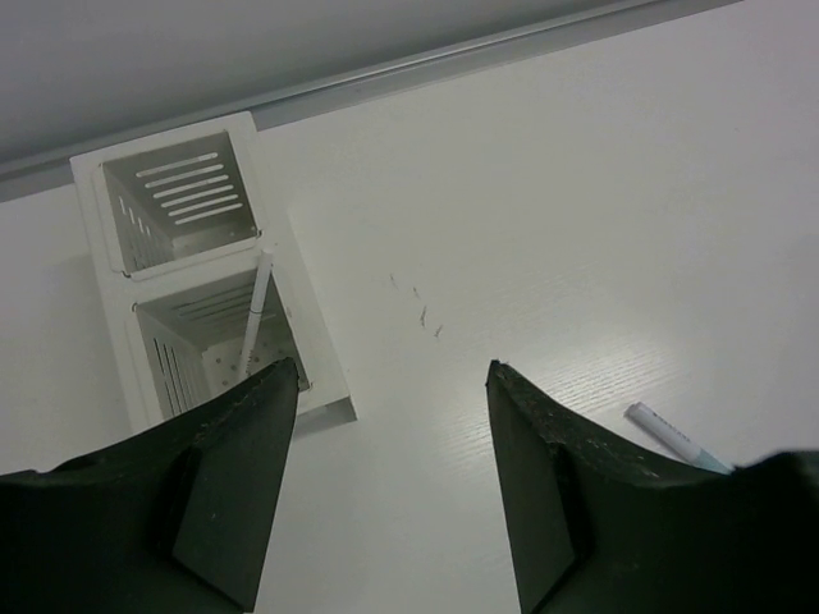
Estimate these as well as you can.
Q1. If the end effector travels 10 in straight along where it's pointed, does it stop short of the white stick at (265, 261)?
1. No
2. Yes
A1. 1

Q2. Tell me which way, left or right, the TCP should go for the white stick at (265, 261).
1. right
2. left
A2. 2

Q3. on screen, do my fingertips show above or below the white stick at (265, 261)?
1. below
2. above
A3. 1

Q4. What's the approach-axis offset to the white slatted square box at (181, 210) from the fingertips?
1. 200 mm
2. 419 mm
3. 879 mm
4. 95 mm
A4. 1

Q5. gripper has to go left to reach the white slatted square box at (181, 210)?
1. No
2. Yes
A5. 2

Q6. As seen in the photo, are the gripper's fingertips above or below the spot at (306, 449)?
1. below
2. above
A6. 2

